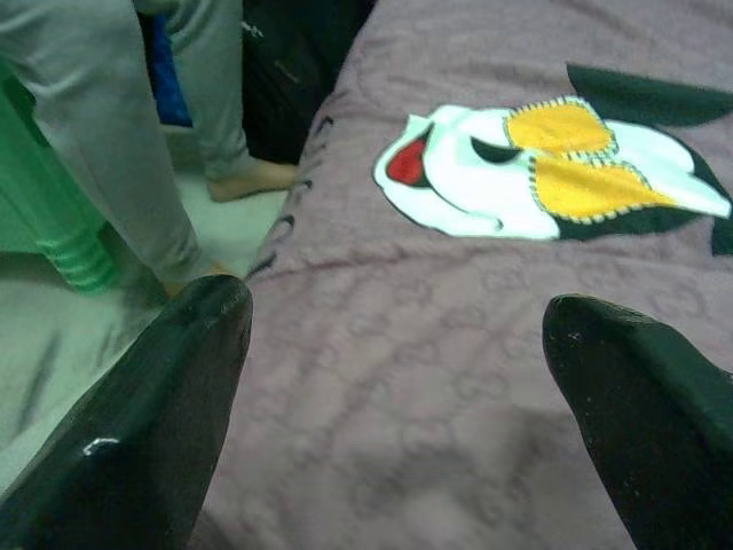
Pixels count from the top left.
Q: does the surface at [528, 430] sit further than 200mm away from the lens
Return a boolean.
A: false
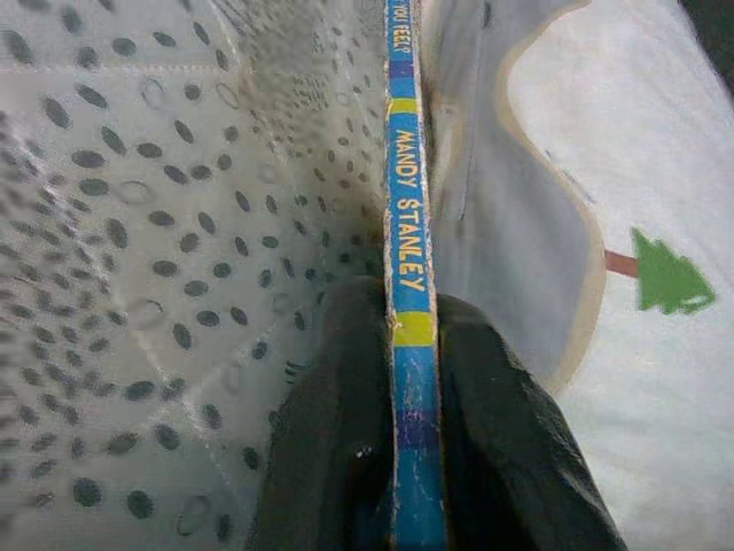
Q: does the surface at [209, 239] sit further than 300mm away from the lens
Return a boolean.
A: false
